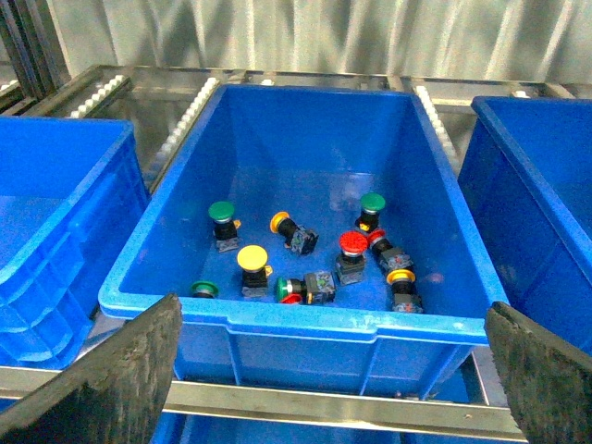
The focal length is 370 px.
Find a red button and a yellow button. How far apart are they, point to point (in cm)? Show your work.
Red button: at (352, 244), depth ≈ 50.5 cm
Yellow button: at (252, 259), depth ≈ 48.2 cm
Gap in the image plane ≈ 13.6 cm
Depth gap = 50.5 − 48.2 = 2.3 cm
Total distance = √(gap in the image plane² + depth gap²) = √(13.6² + 2.3²) = 13.8 cm
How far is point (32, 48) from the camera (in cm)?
93.4
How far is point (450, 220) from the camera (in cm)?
41.7
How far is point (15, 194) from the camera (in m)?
0.66
